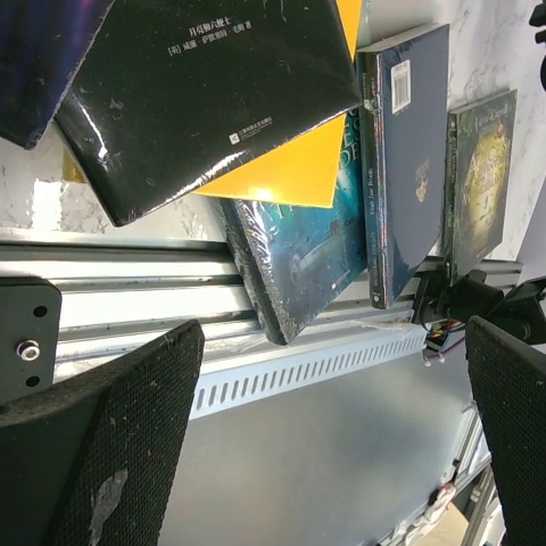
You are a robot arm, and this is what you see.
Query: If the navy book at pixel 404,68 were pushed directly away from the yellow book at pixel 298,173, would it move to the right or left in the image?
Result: right
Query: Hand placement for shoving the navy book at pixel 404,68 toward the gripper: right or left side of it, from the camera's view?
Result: right
